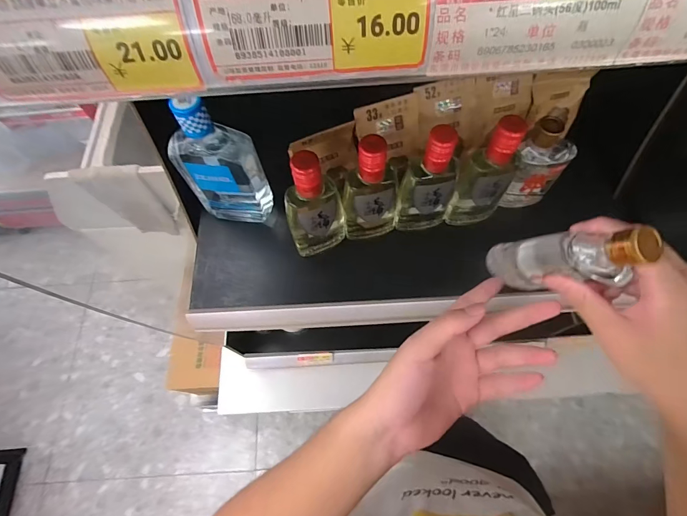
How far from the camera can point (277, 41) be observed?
0.11 meters

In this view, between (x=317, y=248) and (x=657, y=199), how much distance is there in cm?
44.6

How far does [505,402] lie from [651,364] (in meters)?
1.40

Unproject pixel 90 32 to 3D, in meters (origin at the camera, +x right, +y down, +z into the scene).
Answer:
(-0.075, -0.067, 0.108)

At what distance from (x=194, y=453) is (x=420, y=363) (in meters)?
1.53

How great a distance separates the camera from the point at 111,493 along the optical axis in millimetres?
1424

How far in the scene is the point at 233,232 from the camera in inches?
19.32

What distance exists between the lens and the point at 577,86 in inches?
16.23

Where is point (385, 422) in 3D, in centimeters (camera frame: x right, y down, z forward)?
(3.2, 12.7, 28.3)

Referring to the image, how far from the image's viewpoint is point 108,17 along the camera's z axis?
10.7 centimetres

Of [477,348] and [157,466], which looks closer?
[477,348]

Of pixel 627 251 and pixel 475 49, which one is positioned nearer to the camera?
pixel 475 49

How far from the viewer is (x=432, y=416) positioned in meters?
0.29

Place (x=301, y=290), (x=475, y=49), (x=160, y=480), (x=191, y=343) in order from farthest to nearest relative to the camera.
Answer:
(x=160, y=480)
(x=191, y=343)
(x=301, y=290)
(x=475, y=49)

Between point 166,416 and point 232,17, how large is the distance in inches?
69.63

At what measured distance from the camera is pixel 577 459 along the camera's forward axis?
4.655 feet

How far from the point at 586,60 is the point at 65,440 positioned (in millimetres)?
2033

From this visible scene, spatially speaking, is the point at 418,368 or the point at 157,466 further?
the point at 157,466

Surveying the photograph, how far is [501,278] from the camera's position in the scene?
1.136ft

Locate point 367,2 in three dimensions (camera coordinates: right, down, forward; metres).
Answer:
(0.007, -0.074, 0.106)

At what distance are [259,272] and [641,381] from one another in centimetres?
39.7

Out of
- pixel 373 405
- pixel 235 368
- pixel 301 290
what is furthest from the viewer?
pixel 235 368

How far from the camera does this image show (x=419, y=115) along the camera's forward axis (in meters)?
0.39
